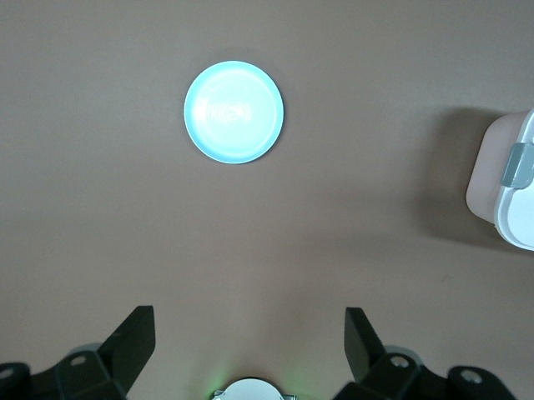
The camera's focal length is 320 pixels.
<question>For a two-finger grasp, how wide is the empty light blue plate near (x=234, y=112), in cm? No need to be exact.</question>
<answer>18</answer>
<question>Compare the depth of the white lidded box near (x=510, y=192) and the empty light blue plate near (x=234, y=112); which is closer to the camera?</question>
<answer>white lidded box</answer>
